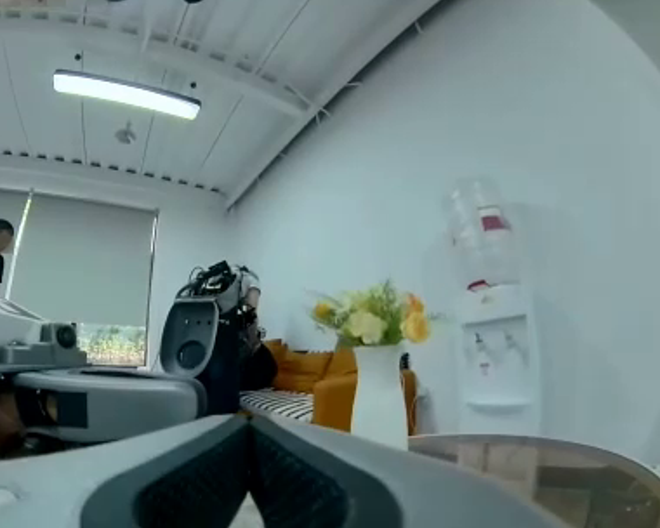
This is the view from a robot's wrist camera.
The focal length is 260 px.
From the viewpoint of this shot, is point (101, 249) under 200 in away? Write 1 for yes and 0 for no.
1
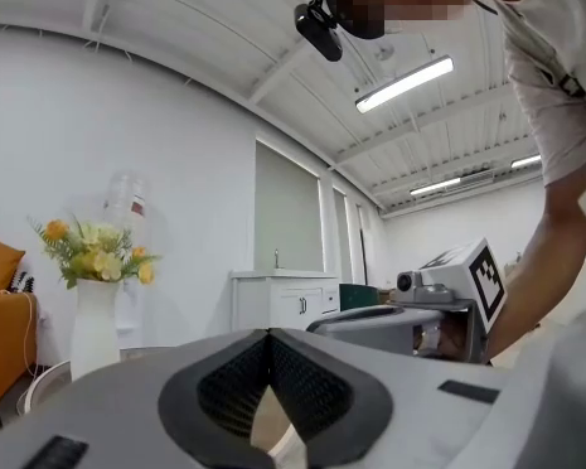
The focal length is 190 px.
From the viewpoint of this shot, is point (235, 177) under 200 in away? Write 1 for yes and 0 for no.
1
